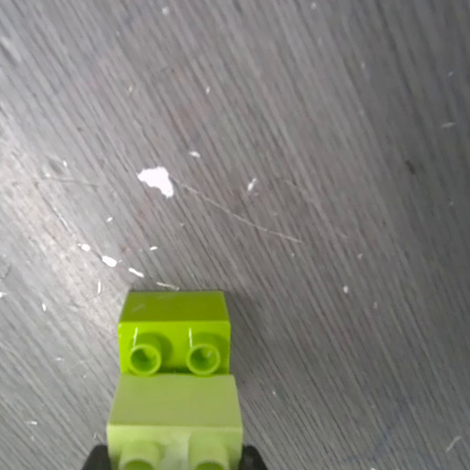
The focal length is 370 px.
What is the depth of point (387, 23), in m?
0.09
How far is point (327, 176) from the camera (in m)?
0.11
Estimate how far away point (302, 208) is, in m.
0.11
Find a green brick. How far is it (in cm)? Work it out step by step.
Location: (172, 324)
Endpoints: (118, 334), (230, 333)
Apparent size = √((230 - 118)² + (334 - 333)²) = 112 px
True size ≈ 3.0 cm
Depth = focal length × true size / apparent size = 370 × 3.0 / 112 = 9.9 cm
